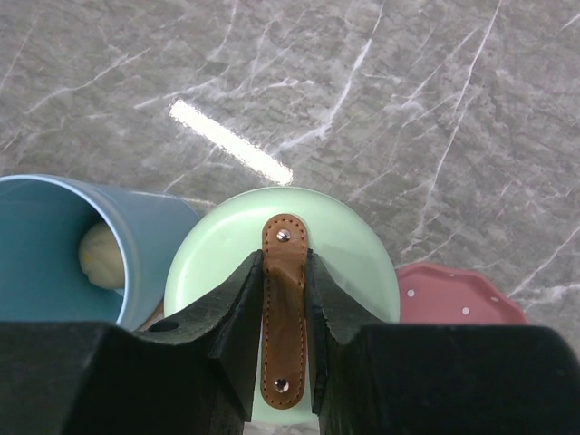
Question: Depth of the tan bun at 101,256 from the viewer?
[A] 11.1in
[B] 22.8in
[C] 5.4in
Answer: A

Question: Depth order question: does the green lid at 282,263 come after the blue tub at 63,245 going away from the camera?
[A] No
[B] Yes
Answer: A

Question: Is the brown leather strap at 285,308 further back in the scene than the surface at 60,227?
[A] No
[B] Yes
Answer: A

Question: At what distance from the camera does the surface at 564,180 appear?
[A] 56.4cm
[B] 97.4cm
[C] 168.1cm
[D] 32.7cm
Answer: D

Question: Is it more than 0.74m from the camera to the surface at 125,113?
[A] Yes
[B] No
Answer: B

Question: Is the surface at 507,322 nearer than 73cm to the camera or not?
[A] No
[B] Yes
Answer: B

